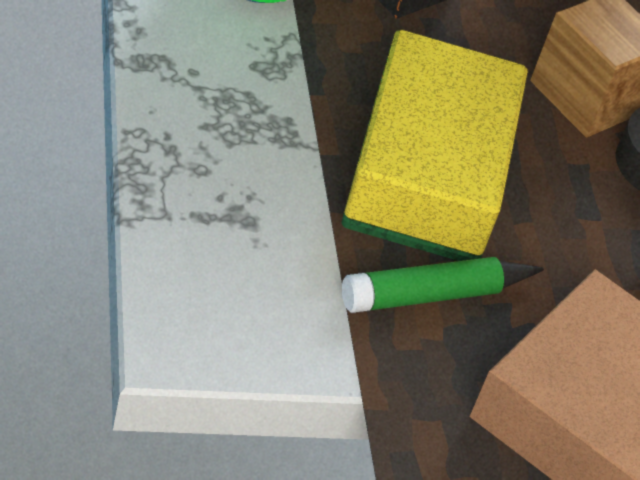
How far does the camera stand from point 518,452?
786 millimetres

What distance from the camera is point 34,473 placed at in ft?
6.038

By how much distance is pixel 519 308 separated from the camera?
0.841 m

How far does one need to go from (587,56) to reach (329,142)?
12.8 cm

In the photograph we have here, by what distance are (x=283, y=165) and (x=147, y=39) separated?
97mm

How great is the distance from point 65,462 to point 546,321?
112.9 centimetres

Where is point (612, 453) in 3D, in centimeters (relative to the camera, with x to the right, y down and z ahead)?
(11.5, 8.4, 75.5)

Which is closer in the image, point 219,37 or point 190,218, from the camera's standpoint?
point 190,218

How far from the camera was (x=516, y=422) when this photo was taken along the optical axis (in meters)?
0.777

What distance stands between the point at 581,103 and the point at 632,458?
0.717ft

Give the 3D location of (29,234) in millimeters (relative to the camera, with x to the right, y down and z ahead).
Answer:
(-308, -6, 2034)

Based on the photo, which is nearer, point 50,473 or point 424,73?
point 424,73

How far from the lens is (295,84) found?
90.7 cm

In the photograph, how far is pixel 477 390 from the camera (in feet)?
2.644

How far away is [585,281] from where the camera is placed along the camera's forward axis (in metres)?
0.813

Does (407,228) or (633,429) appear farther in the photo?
(407,228)

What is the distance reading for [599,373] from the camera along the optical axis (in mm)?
781
